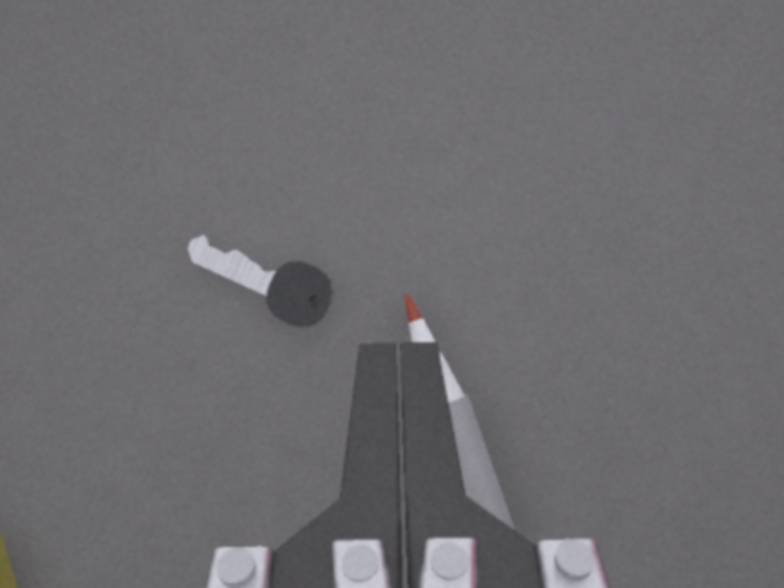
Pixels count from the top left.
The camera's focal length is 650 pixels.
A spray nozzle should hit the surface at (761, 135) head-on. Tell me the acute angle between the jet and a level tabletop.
90°.

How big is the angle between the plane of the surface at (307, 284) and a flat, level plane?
0°.

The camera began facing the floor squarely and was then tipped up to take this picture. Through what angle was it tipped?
6°.

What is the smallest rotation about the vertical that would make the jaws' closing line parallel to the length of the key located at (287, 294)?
26°.

